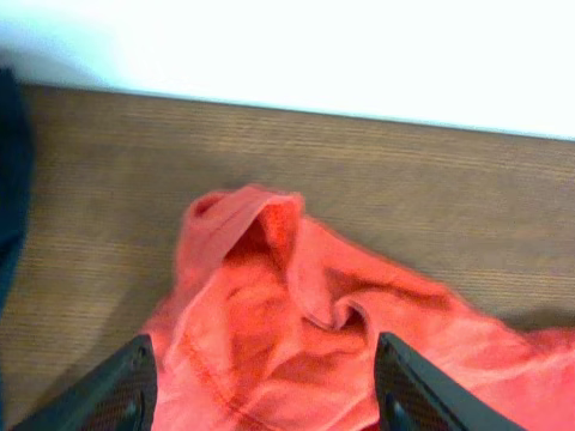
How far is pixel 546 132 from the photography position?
0.249 m

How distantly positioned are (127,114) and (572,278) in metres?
0.275

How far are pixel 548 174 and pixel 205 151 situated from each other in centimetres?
21.1

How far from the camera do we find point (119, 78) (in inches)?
7.87

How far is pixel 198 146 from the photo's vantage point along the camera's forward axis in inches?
8.33

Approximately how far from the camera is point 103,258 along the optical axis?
19.2cm

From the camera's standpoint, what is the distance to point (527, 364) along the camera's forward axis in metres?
0.211

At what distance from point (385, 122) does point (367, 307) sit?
11.0cm

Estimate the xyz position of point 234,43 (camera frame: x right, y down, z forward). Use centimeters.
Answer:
(-2.4, -7.6, 17.1)

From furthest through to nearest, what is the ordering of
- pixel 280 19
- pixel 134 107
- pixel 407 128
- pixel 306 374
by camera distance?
pixel 407 128, pixel 134 107, pixel 306 374, pixel 280 19

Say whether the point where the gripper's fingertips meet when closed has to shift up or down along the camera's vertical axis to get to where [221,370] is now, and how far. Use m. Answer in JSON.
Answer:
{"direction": "down", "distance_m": 0.039}

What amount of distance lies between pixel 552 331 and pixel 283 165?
180 millimetres

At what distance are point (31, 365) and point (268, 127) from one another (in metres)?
0.170

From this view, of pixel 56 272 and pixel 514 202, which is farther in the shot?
pixel 514 202

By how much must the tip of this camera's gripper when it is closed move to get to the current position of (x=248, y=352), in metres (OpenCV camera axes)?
(-0.013, 0.032, 0.091)

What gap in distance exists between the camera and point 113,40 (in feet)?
0.555

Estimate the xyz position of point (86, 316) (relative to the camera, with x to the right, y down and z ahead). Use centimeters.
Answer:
(-9.9, 5.0, 18.6)

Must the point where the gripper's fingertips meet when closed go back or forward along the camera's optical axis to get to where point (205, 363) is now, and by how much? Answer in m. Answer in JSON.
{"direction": "forward", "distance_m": 0.084}

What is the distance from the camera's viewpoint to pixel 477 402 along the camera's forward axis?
0.207ft

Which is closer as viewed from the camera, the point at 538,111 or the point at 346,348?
the point at 346,348

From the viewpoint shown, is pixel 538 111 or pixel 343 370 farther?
pixel 538 111

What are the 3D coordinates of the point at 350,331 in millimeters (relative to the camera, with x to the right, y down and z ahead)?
(31, 58, 197)

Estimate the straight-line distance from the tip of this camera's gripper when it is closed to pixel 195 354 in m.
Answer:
0.096

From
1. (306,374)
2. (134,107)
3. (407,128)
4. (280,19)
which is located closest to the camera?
(280,19)

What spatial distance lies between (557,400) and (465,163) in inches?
5.53

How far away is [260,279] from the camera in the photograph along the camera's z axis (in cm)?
19.2

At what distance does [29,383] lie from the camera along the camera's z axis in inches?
6.93
